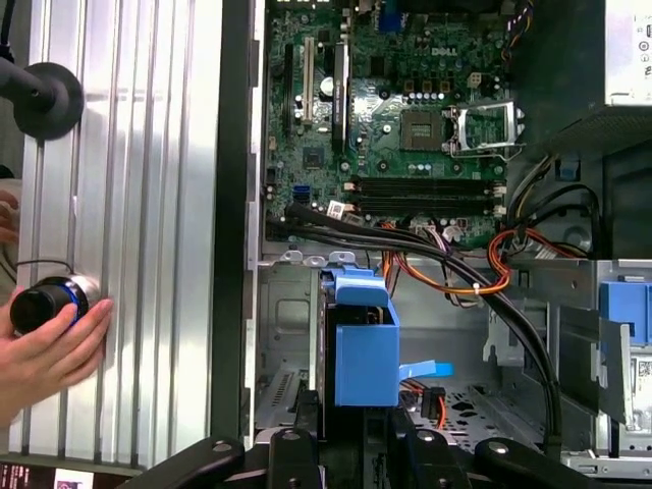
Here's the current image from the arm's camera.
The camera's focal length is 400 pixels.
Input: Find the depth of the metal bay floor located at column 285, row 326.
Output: 16.6 inches
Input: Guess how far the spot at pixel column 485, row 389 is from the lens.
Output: 16.3 inches
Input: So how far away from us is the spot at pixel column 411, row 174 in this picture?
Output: 16.1 inches
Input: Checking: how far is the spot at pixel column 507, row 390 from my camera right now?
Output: 15.5 inches
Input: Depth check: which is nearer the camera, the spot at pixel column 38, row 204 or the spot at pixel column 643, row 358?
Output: The spot at pixel column 643, row 358
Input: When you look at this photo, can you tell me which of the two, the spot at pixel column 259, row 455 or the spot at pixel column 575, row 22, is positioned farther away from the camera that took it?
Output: The spot at pixel column 575, row 22
